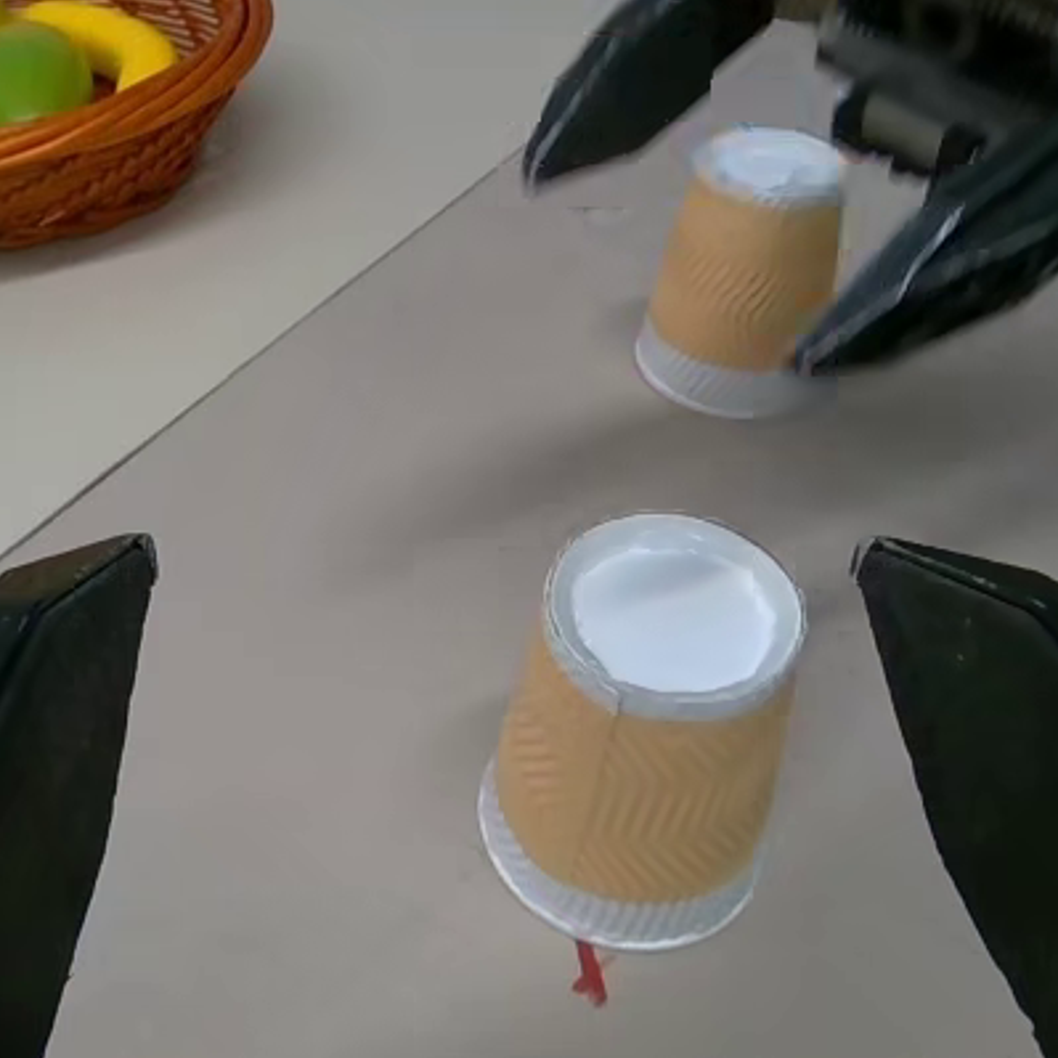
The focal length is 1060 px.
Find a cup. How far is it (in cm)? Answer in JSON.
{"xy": [635, 770], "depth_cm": 20.4}
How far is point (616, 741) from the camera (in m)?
0.203
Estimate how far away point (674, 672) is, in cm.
19.6
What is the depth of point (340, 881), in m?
0.251
